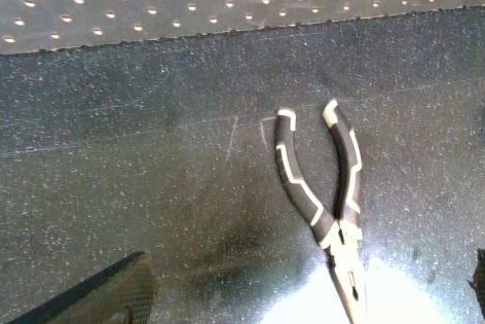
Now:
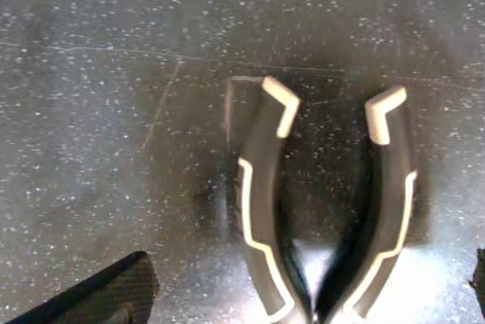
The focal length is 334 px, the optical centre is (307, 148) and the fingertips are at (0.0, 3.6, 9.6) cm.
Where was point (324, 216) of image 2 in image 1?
[321, 172]
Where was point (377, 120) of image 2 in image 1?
[329, 114]
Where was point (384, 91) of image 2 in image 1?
[327, 102]
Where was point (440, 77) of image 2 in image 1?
[349, 98]
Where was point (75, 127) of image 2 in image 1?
[192, 160]
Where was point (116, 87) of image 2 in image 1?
[209, 137]
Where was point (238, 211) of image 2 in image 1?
[282, 169]
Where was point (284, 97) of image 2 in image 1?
[289, 113]
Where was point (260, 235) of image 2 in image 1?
[296, 175]
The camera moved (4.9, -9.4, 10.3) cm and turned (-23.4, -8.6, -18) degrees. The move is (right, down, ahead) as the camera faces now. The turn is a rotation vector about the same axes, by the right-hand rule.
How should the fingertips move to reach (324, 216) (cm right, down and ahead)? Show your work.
Same point in image 1: (321, 172)
Lens distortion: small
Corrected for the turn = (321, 172) rotated by (23.4, 8.6, 18) degrees = (388, 44)
Disparity in y = 44 − 216 = -172 px
Pixels from centre = 44 − 148 = -104 px
Depth = (focal length × move down − pixels from centre × move ahead) / disparity = (334 × (-9.4) − (-104) × 10.3) / (-172) = (-3139.6 − (-1071.2)) / (-172) = -2068.4 / (-172) = 12.0 cm
Right of the camera = (x − centre x) × depth / focal length = (324 − 307) × 12.0 / 334 = 0.6 cm
Down from the camera = (y − centre y) × depth / focal length = (216 − 148) × 12.0 / 334 = 2.4 cm
Offset = (right, down, depth) − fingertips = (0.6, 2.4, 12.0) − (0.0, 3.6, 9.6) = (0.6, -1.2, 2.4) cm
Between the fingers? no
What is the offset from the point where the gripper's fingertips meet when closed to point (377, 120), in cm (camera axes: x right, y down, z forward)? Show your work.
Same point in image 1: (329, 114)
Lens distortion: small
Corrected for the turn = (329, 114) rotated by (23.4, 8.6, 18) degrees = (422, -20)
Disparity in y = -20 − 120 = -140 px
Pixels from centre = -20 − 148 = -168 px
Depth = (focal length × move down − pixels from centre × move ahead) / disparity = (334 × (-9.4) − (-168) × 10.3) / (-140) = (-3139.6 − (-1730.4)) / (-140) = -1409.2 / (-140) = 10.1 cm
Right of the camera = (x − centre x) × depth / focal length = (377 − 307) × 10.1 / 334 = 2.1 cm
Down from the camera = (y − centre y) × depth / focal length = (120 − 148) × 10.1 / 334 = -0.8 cm
Offset = (right, down, depth) − fingertips = (2.1, -0.8, 10.1) − (0.0, 3.6, 9.6) = (2.1, -4.4, 0.5) cm
Between the fingers? no
